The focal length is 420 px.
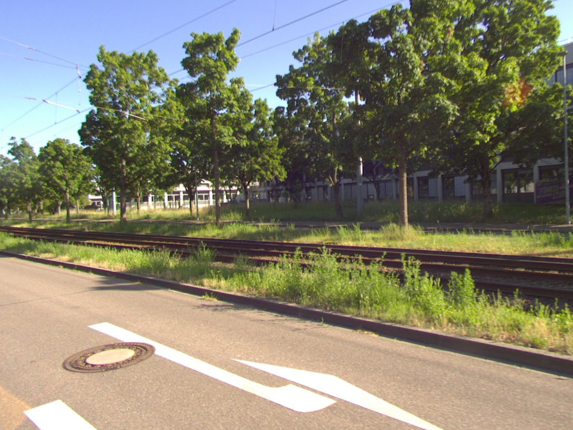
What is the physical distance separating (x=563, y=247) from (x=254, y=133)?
53.5 ft

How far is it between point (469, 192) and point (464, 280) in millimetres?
36718

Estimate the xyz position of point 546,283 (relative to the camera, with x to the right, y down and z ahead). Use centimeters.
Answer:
(508, 131, 801)

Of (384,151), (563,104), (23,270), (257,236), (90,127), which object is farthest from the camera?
(90,127)

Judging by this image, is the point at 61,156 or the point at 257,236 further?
the point at 61,156

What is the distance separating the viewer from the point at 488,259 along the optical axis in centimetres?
1055

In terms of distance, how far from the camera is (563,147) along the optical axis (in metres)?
24.3

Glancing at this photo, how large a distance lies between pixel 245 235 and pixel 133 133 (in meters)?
12.5

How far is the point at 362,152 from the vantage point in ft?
49.2

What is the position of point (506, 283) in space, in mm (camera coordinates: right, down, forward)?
(4361, 1323, 8156)

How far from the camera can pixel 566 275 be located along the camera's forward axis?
8.99 metres

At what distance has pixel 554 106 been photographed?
2082 centimetres

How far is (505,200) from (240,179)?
2479cm

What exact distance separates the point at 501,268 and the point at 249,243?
10713 millimetres

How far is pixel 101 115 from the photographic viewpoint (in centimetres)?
2926

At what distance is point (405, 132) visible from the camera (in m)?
14.4

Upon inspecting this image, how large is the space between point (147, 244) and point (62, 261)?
7.59 metres

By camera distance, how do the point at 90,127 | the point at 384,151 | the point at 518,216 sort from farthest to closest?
the point at 90,127 > the point at 518,216 > the point at 384,151

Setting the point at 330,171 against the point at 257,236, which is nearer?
the point at 257,236

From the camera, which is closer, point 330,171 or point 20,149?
point 330,171

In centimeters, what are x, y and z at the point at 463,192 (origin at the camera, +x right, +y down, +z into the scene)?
(1846, -223, 4295)

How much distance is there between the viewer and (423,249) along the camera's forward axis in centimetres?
1314

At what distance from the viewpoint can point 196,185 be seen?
4522 centimetres
